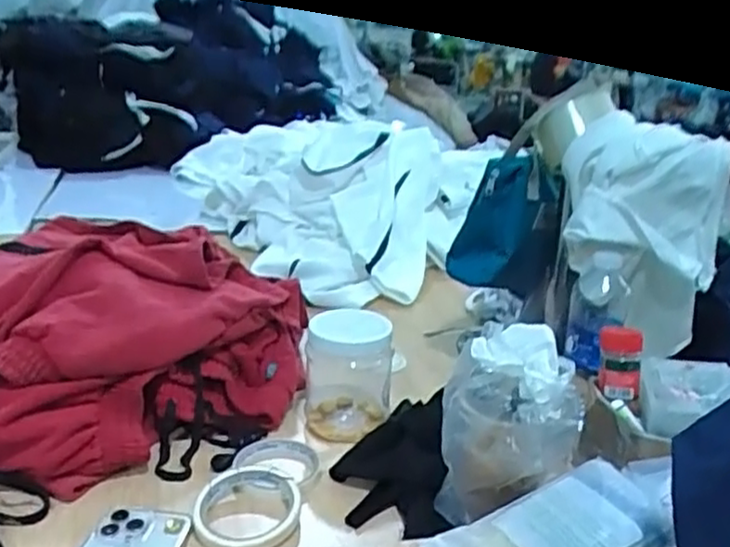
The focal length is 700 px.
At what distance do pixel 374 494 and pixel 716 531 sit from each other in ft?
1.141

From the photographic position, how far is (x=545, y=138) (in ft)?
2.738

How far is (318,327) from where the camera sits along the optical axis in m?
0.774

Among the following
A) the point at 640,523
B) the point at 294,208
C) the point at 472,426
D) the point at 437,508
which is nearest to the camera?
the point at 640,523

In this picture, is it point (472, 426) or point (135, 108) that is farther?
point (135, 108)

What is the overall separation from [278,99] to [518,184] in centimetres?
160.2

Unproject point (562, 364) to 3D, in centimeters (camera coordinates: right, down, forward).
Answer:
(16.4, 7.6, 57.6)

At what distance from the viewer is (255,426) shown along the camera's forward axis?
77.3 centimetres

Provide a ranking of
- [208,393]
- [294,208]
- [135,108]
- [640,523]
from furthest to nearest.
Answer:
[135,108]
[294,208]
[208,393]
[640,523]

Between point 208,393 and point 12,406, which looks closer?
point 12,406

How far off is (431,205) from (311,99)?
132.8 centimetres

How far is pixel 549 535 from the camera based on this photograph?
0.512 metres

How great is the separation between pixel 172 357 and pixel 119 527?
0.182 m

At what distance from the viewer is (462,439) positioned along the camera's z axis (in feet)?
1.902

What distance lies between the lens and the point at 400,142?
51.96 inches

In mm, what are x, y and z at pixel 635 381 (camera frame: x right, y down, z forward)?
(269, 107, 684)

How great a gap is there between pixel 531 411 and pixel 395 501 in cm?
19.5

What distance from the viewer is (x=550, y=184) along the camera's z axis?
0.866m

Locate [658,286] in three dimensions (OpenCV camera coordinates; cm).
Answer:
(34.9, 1.5, 81.8)

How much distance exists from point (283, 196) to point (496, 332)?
2.606 feet

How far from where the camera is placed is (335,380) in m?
0.855

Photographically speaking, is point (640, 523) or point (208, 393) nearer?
point (640, 523)

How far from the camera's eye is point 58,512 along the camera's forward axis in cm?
64.5
